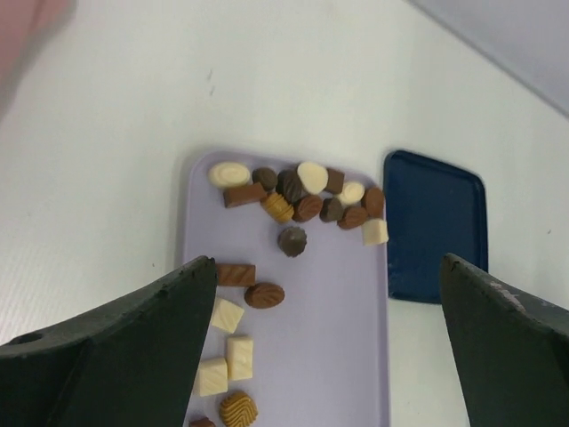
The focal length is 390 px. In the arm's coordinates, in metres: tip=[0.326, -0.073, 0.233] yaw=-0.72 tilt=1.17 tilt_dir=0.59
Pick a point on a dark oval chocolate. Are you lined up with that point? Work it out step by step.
Dark oval chocolate: at (263, 295)
Where the gripper would land if lowered vertically: (195, 283)
Gap right in the image ≈ 0.057 m
Gap up in the image ≈ -0.011 m
Image right, in the arm's axes = (cos(yaw), sin(yaw)) = (cos(-0.72), sin(-0.72)) = (0.752, -0.659)
Image up, in the arm's axes = (-sin(yaw), cos(yaw)) = (0.659, 0.752)
Move = gap right * image right + gap up * image up = 0.057 * (0.752, -0.659) + (-0.011) * (0.659, 0.752) = (0.036, -0.046) m
Goal = tip + move = (0.326, -0.073) + (0.036, -0.046) = (0.362, -0.119) m
Length of the move = sqrt(0.036^2 + (-0.046)^2) = 0.058 m
Lined up (within 0.02 m)? 0.058 >= 0.02, so no
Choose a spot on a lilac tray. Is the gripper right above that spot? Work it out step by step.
Lilac tray: at (318, 384)
Where the gripper would land if lowered vertically: (195, 283)
Gap right in the image ≈ 0.125 m
Gap up in the image ≈ -0.098 m
Image right, in the arm's axes = (cos(yaw), sin(yaw)) = (cos(-0.72), sin(-0.72)) = (0.752, -0.659)
Image up, in the arm's axes = (-sin(yaw), cos(yaw)) = (0.659, 0.752)
Move = gap right * image right + gap up * image up = 0.125 * (0.752, -0.659) + (-0.098) * (0.659, 0.752) = (0.029, -0.156) m
Goal = tip + move = (0.326, -0.073) + (0.029, -0.156) = (0.355, -0.229) m
Length of the move = sqrt(0.029^2 + (-0.156)^2) = 0.159 m
Lined up (within 0.02 m)? 0.159 >= 0.02, so no
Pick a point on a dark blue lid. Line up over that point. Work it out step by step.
Dark blue lid: at (436, 217)
Where the gripper would land if lowered vertically: (195, 283)
Gap right in the image ≈ 0.303 m
Gap up in the image ≈ 0.089 m
Image right, in the arm's axes = (cos(yaw), sin(yaw)) = (cos(-0.72), sin(-0.72)) = (0.752, -0.659)
Image up, in the arm's axes = (-sin(yaw), cos(yaw)) = (0.659, 0.752)
Move = gap right * image right + gap up * image up = 0.303 * (0.752, -0.659) + 0.089 * (0.659, 0.752) = (0.287, -0.133) m
Goal = tip + move = (0.326, -0.073) + (0.287, -0.133) = (0.613, -0.206) m
Length of the move = sqrt(0.287^2 + (-0.133)^2) = 0.316 m
Lined up to begin with (within 0.02 m)? 0.316 >= 0.02, so no
